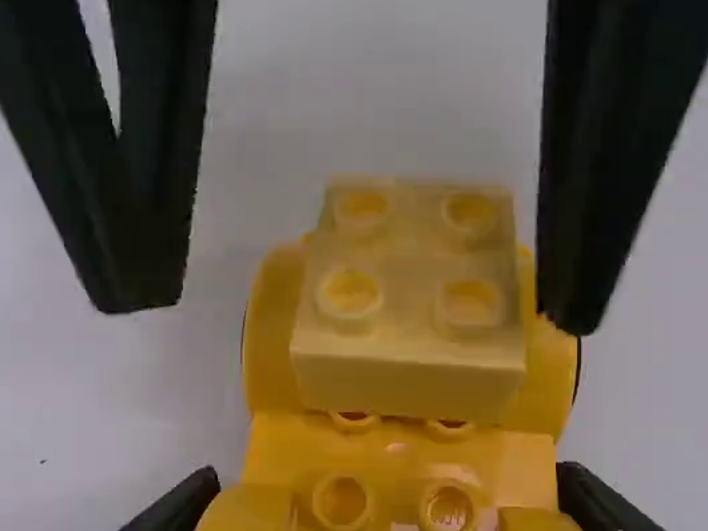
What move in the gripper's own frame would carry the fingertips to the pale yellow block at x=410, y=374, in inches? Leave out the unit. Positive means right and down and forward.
(0.1, -1.4, -0.6)
